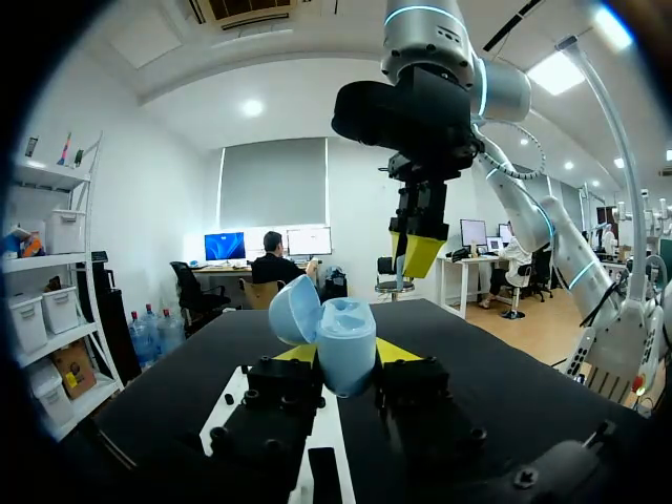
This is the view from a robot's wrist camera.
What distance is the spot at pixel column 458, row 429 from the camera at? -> 4.6 centimeters
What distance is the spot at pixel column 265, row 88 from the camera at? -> 158.6 centimeters
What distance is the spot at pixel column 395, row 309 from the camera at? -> 63.4 centimeters
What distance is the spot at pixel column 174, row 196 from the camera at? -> 202.8 centimeters
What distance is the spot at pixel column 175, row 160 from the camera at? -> 194.7 centimeters
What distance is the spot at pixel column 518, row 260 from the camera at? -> 180.3 centimeters
